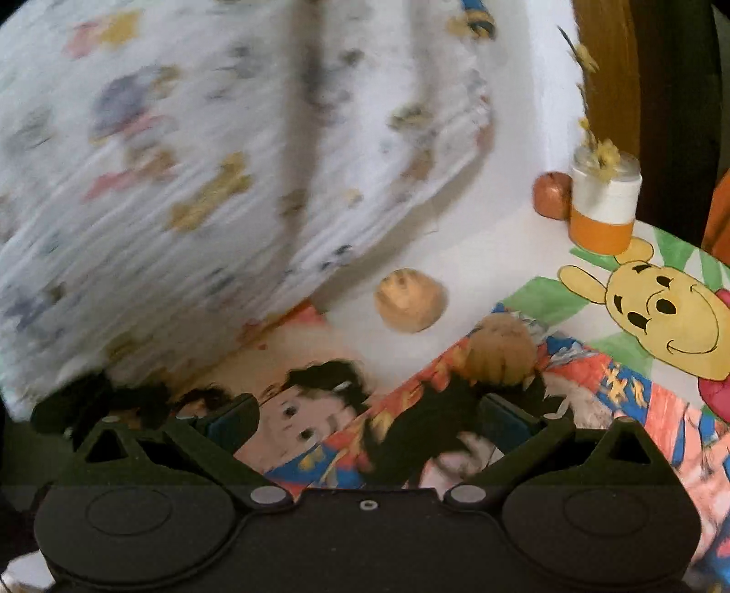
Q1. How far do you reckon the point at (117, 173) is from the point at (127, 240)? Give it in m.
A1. About 0.048 metres

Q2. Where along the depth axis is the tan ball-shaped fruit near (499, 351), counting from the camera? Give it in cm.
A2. About 21.1 centimetres

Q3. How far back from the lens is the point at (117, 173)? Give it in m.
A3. About 0.163 metres

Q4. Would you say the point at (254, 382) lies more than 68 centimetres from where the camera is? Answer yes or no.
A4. No

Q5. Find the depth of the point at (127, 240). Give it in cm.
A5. About 18.9 centimetres

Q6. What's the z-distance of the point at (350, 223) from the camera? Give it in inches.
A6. About 11.2 inches

